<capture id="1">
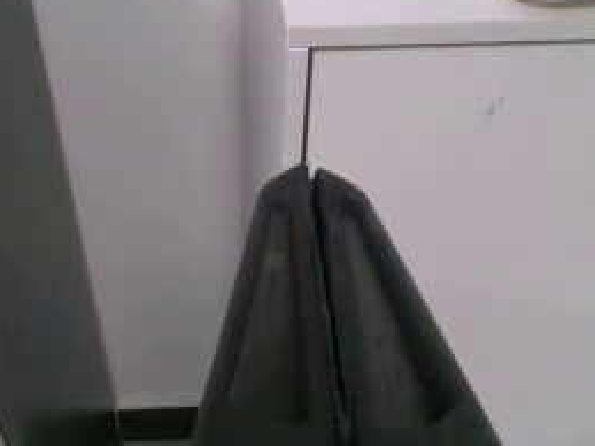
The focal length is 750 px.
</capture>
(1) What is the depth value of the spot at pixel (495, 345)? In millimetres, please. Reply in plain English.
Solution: Its depth is about 423 mm.
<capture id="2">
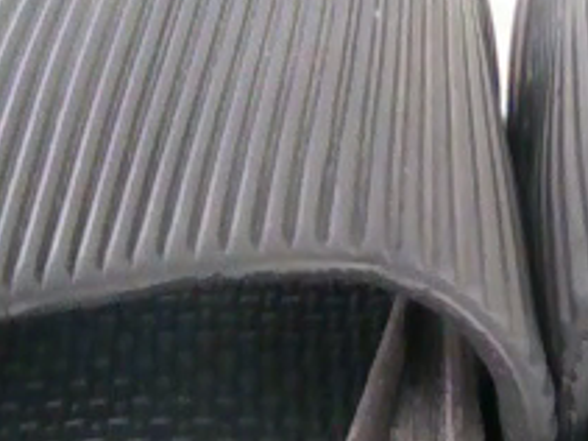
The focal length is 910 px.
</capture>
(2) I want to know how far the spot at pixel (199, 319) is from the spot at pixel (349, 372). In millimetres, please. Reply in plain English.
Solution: My estimate is 21 mm.
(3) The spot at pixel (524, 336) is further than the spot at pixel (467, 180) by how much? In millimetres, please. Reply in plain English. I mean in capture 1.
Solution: The spot at pixel (524, 336) is farther by 87 mm.
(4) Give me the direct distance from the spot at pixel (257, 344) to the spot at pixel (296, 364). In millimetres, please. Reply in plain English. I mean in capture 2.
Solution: approx 6 mm
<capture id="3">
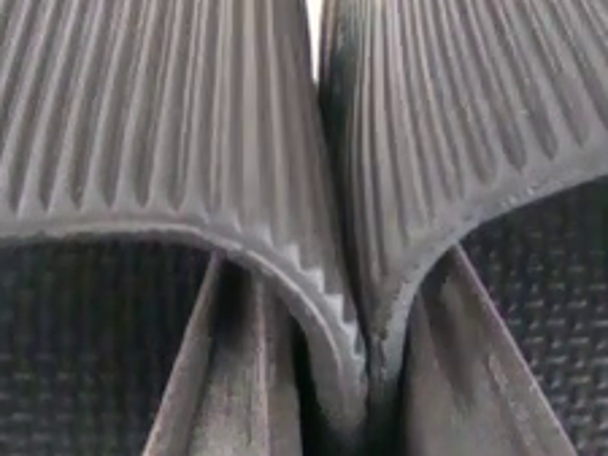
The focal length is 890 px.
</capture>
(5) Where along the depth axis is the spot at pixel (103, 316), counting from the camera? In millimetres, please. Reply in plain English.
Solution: Maybe 118 mm.
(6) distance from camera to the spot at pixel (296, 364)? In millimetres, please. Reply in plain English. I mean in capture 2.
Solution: 119 mm from the camera.
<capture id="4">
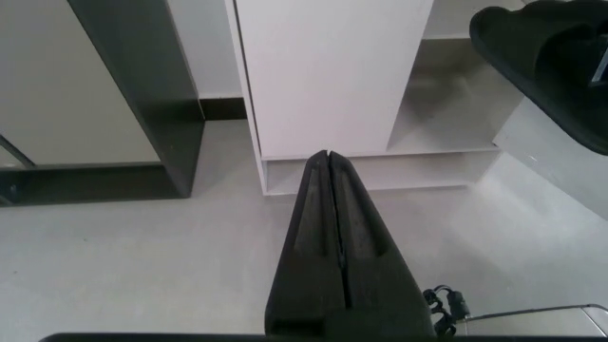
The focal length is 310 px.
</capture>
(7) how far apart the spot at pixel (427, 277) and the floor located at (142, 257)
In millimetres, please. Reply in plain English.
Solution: I'd say 525 mm.
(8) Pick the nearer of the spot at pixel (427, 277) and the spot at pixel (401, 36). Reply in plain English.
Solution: It's the spot at pixel (401, 36).
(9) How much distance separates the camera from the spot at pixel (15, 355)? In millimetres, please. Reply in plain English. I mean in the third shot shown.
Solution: Looks like 113 mm.
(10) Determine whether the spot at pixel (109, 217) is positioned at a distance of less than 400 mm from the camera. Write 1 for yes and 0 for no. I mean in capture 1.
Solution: 0
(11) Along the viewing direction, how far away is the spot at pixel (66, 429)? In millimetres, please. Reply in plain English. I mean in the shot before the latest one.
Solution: That's 110 mm.
